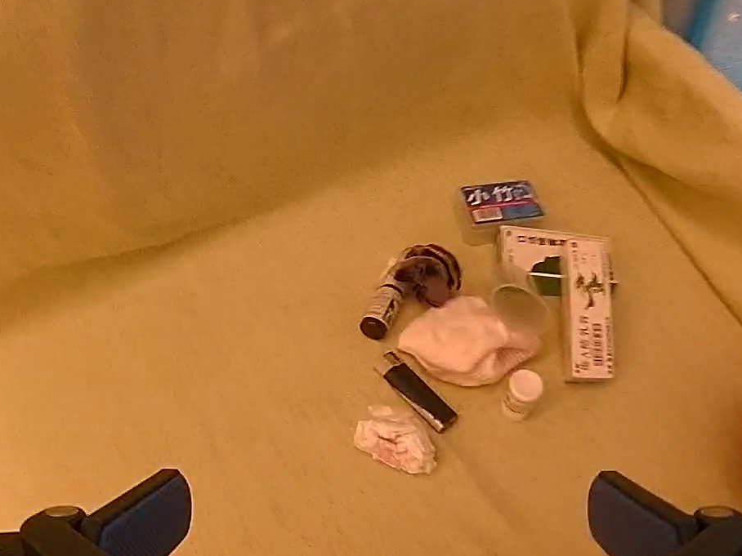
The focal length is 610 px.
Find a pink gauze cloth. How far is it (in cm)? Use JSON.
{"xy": [462, 342], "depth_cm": 47.5}
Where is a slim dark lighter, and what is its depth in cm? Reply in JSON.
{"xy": [399, 375], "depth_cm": 47.2}
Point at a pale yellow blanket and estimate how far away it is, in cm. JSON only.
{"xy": [36, 40], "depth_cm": 30.0}
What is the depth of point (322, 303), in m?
0.515
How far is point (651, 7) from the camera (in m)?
0.531
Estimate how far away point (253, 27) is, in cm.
38.6
